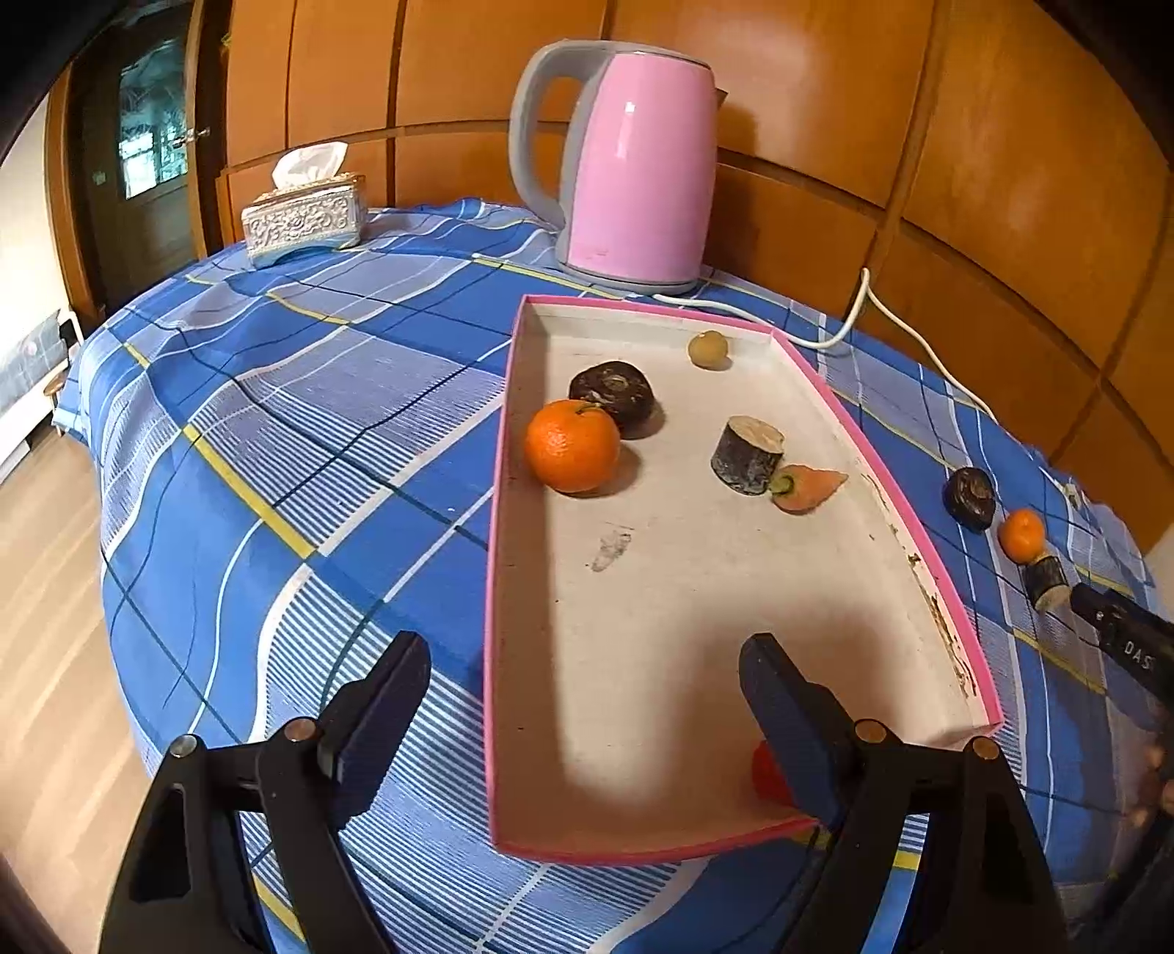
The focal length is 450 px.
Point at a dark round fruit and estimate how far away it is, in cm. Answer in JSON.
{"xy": [611, 391], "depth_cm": 21.4}
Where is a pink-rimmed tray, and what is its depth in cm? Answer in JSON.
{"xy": [910, 529], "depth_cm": 17.6}
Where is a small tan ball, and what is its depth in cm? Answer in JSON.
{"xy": [709, 349], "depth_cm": 28.1}
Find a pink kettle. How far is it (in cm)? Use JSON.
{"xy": [639, 162], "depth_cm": 28.8}
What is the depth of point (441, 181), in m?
0.571
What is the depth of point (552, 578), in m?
0.166
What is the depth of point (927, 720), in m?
0.134
